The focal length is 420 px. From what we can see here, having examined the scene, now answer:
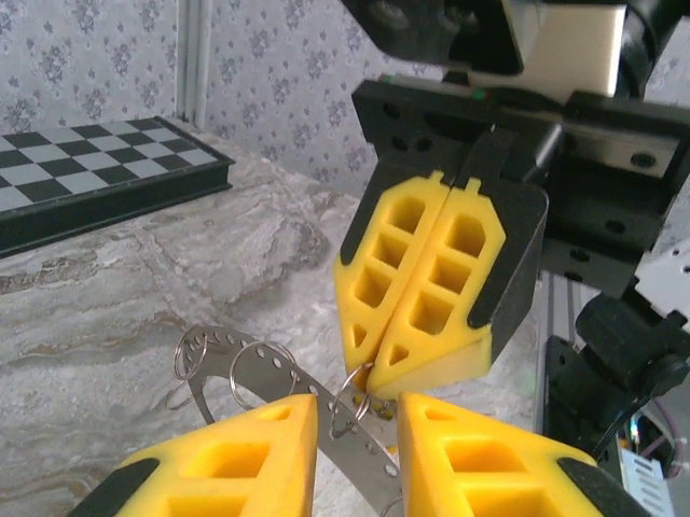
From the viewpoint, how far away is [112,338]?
369mm

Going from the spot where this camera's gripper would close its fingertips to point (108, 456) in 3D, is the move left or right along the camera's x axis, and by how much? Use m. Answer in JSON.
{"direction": "left", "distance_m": 0.170}

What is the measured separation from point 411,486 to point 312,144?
0.769 metres

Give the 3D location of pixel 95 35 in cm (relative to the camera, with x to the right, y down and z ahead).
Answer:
(-38.1, -33.5, 62.4)

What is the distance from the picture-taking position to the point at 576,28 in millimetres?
102

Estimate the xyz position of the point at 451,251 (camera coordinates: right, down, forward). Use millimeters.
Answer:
(28, -2, 115)

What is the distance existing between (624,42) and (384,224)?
0.346 feet

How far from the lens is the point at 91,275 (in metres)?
0.422

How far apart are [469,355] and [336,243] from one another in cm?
47.7

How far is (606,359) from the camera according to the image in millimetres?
378

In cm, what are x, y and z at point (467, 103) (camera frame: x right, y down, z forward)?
(3.5, -4.7, 12.7)

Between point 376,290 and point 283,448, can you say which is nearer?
point 283,448

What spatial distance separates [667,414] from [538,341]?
0.491 feet

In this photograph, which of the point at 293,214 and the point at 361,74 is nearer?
the point at 293,214

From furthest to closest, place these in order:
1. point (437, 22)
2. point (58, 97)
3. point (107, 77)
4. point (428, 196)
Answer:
point (107, 77) → point (58, 97) → point (428, 196) → point (437, 22)

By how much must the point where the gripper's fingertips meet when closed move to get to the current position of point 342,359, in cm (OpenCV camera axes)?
(-0.9, 6.4, 32.6)

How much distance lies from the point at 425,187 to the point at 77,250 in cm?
44.8

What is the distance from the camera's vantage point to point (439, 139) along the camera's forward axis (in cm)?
12.9

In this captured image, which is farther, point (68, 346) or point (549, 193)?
point (68, 346)

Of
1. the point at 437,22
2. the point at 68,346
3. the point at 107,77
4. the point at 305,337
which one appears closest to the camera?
the point at 437,22

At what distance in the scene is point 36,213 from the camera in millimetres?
418

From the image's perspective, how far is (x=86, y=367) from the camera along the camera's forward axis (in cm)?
34.1

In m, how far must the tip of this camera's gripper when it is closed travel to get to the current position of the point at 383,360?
0.027

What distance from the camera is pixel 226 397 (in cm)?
35.2

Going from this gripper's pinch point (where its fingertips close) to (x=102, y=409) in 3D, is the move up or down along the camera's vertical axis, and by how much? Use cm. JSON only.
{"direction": "down", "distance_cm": 7.9}

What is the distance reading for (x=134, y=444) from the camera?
303 millimetres

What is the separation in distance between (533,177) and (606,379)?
14.40 inches
